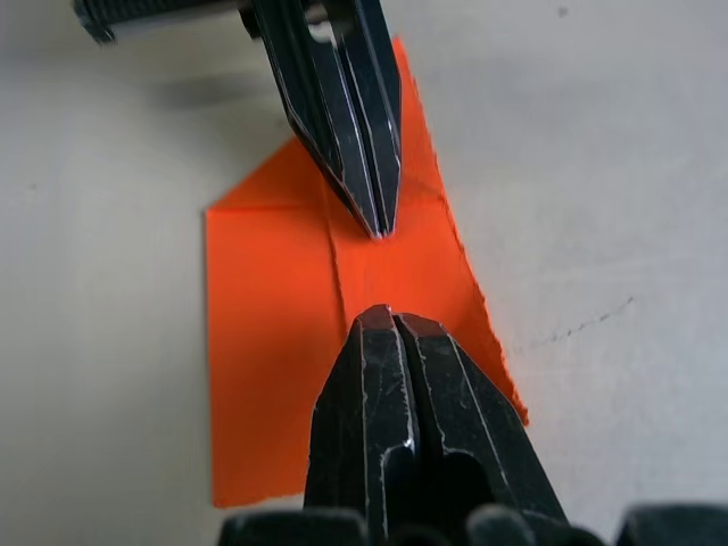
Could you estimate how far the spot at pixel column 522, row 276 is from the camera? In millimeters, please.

128 millimeters

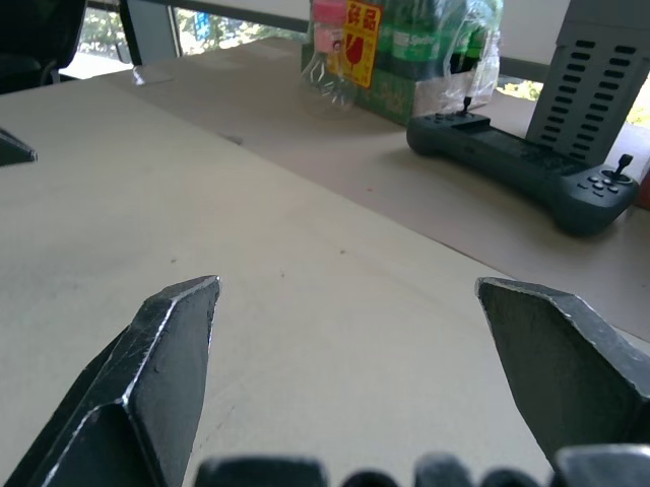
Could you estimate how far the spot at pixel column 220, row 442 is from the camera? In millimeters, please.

187 millimeters

